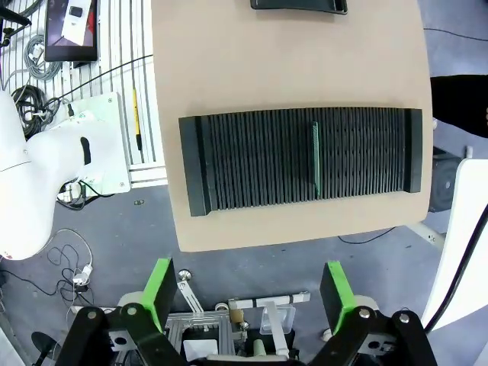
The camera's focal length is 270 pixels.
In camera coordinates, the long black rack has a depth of 49.4 cm.
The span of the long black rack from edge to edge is 17.9 cm.
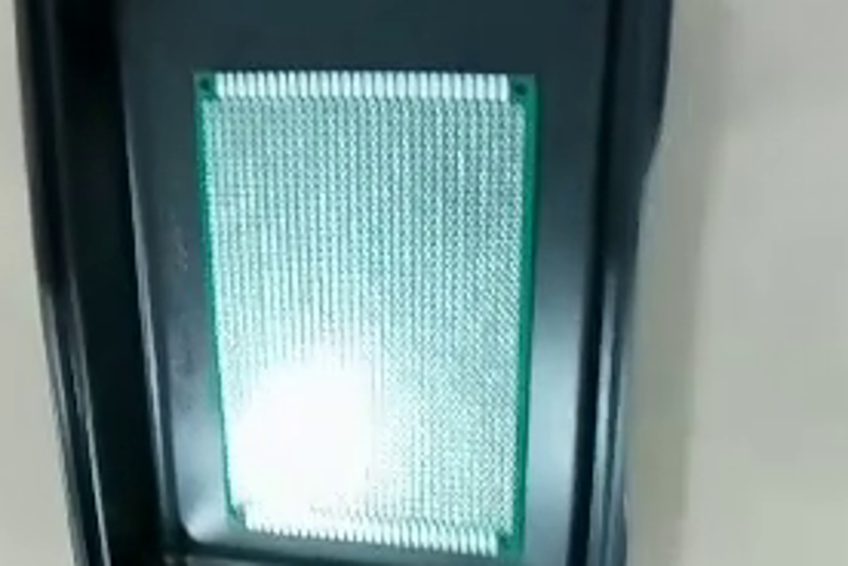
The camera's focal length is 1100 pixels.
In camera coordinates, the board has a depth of 26.1 cm.
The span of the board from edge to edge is 7.9 cm.
